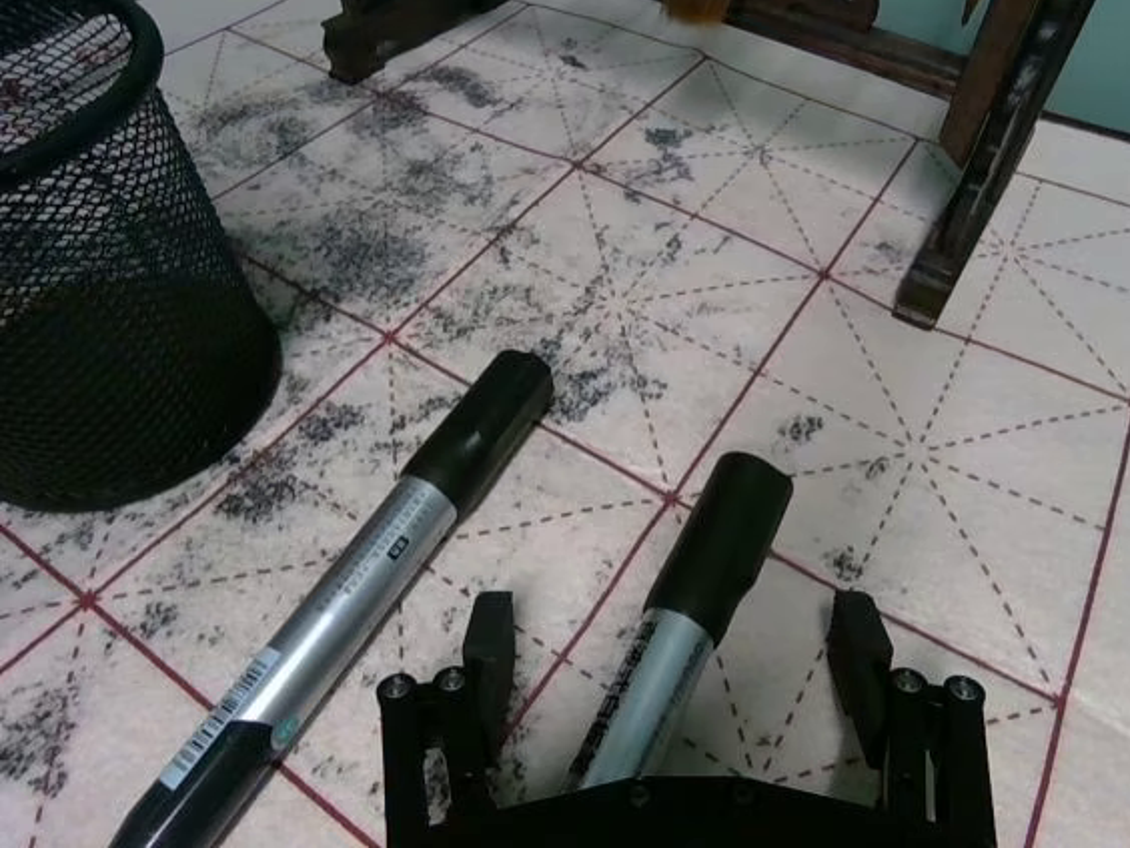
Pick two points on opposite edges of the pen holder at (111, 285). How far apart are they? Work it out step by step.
Physical span ≈ 11.8 cm
Opposite edges: (141, 7), (141, 500)
Span in the image = 500 - 7 = 493 px
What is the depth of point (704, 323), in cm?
24.7
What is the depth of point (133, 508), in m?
0.200
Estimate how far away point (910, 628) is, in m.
0.185
